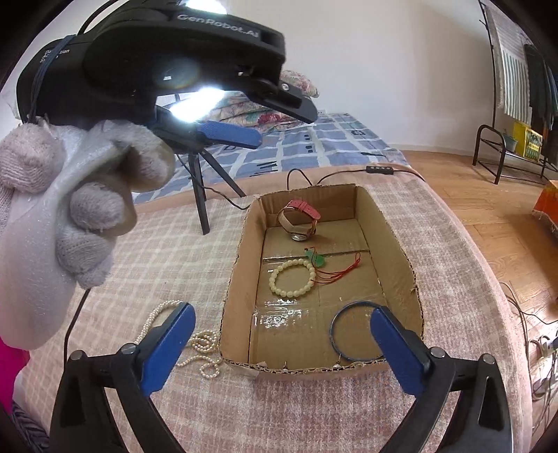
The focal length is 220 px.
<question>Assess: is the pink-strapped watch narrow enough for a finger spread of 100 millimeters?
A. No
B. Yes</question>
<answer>B.</answer>
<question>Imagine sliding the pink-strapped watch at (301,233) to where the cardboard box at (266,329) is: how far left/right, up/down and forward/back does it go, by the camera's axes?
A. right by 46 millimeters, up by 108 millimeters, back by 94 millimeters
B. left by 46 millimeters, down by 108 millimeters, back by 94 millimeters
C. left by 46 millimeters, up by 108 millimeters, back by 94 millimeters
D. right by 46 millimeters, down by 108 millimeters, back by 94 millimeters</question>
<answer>B.</answer>
